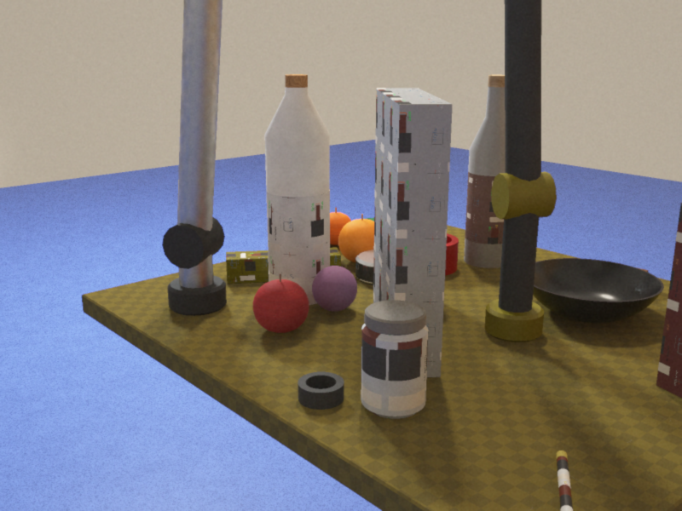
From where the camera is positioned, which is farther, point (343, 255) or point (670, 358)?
point (343, 255)

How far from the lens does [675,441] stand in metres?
0.70

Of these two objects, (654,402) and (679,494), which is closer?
(679,494)

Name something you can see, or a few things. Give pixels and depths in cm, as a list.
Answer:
- jar (394, 358): 71.7 cm

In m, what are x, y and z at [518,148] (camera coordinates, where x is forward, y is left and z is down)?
(0.875, -0.208, -0.125)

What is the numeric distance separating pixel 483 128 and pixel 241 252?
42.4 cm

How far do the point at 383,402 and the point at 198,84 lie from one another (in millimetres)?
459

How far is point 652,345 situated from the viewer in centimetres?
91.4

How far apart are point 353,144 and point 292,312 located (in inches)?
237.93

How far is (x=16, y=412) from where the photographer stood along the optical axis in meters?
2.08

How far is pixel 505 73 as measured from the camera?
34.66 inches

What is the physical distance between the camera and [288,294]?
92.1 centimetres

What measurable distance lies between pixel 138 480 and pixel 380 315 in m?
1.26

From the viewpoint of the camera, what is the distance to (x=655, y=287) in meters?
1.00

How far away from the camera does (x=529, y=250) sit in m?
0.90

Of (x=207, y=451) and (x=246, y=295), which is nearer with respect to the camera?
(x=246, y=295)

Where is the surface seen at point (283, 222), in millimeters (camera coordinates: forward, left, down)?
(1012, 78, -44)

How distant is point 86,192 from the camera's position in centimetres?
486.4
